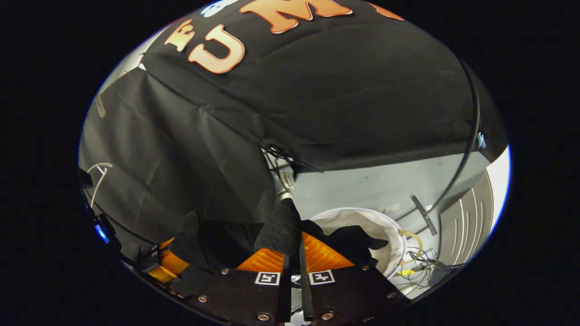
Which one is more in the foreground, the point at 212,71 or the point at 381,170? Answer in JSON. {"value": "point at 212,71"}
Out of the point at 173,203 and the point at 199,168, which one is the farther away? Answer in JSON. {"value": "point at 199,168"}
So how far away from us is the point at 336,59 in this picture? In inches, please. Answer in JSON. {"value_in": 16.6}
How much is the distance from the point at 199,168 to the point at 260,135? In inches, please. Answer in JSON. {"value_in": 19.0}
Please tell me the depth of the point at 272,113 as seen from the camera. In inches, please. Answer in JSON. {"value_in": 30.4}
Compute the depth of the point at 260,135 in camera coordinates. In inches, please. Answer in JSON. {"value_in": 37.6}
